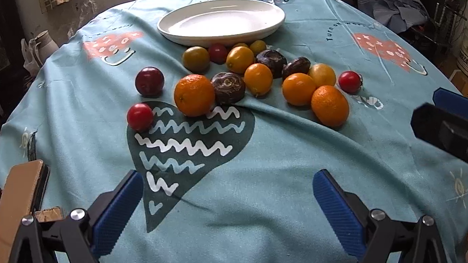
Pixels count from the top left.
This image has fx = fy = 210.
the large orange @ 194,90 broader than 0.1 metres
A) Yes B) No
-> B) No
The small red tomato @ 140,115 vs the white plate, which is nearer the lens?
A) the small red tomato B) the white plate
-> A) the small red tomato
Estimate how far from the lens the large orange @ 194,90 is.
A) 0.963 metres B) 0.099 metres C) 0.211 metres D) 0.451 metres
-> C) 0.211 metres
